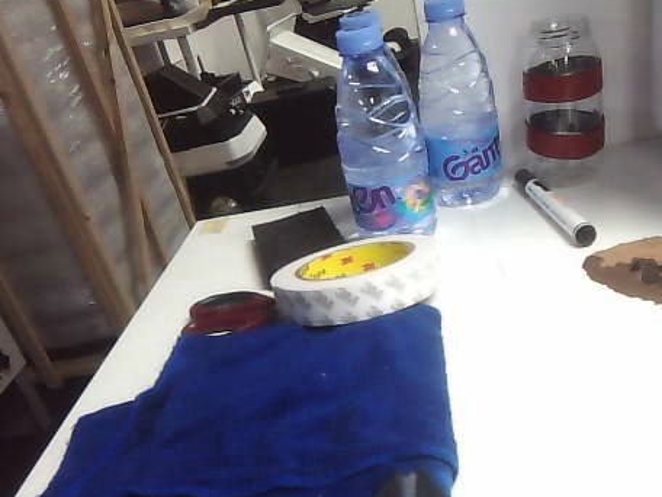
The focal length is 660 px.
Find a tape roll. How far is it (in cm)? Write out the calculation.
Pixel: (356, 276)
Edge pixels: (276, 301), (435, 261)
Apparent size = √((435 − 276)² + (301 − 261)²) = 164 px
Physical size ≈ 11.1 cm
Depth = focal length × physical size ÷ apparent size = 660 × 11.1 ÷ 164 = 44.7 cm
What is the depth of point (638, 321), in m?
0.397
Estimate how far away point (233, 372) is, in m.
0.404
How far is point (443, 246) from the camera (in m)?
0.532
